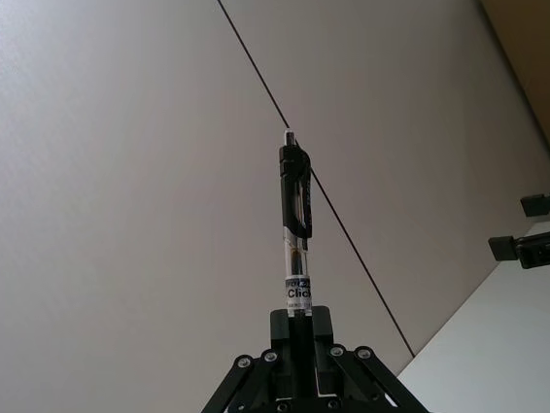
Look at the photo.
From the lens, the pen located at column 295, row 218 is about 7in away.
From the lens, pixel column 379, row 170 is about 24in away.
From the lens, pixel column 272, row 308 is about 20in away.
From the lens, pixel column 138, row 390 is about 17in away.
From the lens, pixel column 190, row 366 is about 18in away.
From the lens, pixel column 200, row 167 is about 20in away.
